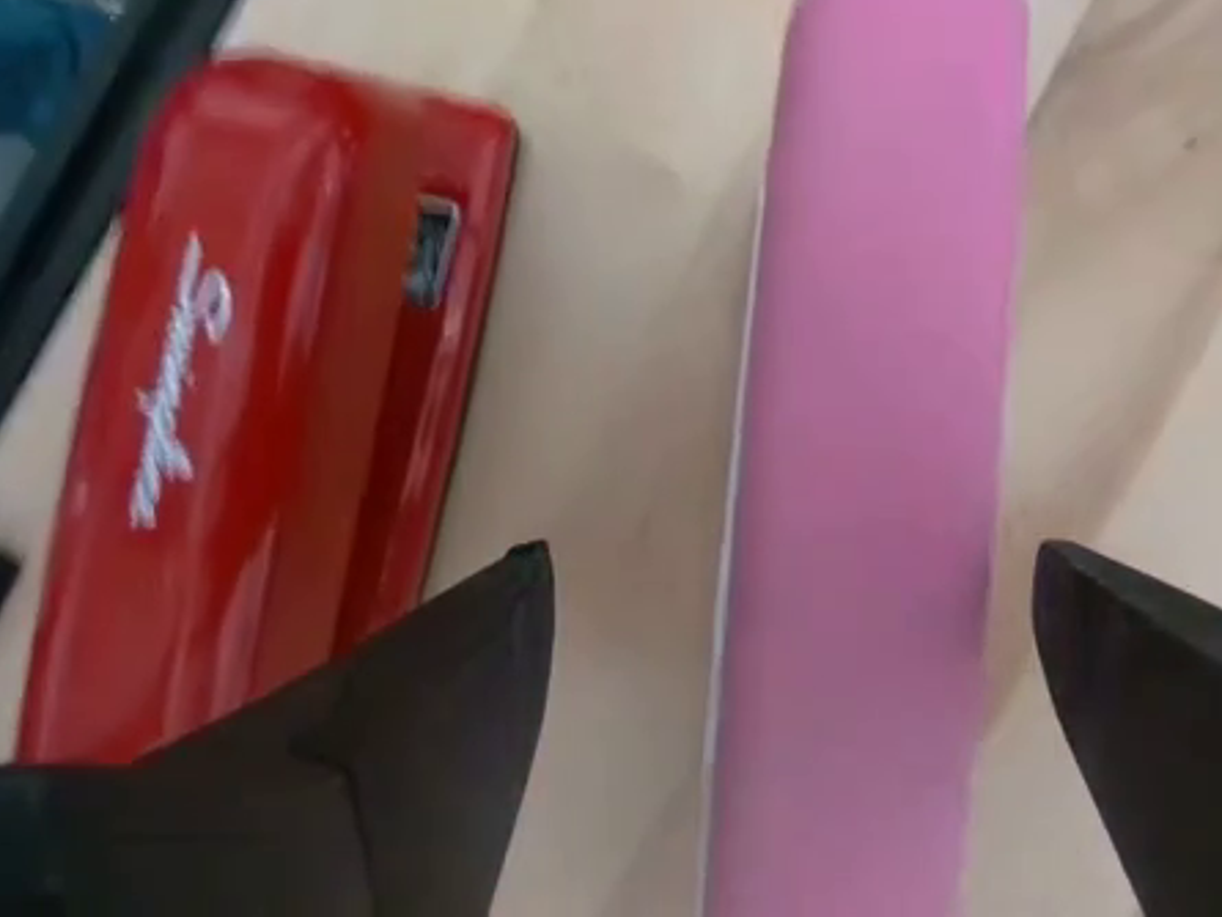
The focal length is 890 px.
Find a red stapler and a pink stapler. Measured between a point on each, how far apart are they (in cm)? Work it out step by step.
Red stapler: pixel (259, 451), depth ~ 11.4 cm
Pink stapler: pixel (877, 399), depth ~ 10.0 cm
Difference in the image plane ~ 7.7 cm
Depth difference = 11.4 - 10.0 = 1.4 cm
Distance = sqrt(difference in the image plane**2 + depth difference**2) = sqrt(7.7**2 + 1.4**2) = 7.8 cm
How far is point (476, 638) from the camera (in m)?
0.08
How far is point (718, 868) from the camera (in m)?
0.11
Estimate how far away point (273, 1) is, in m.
0.17
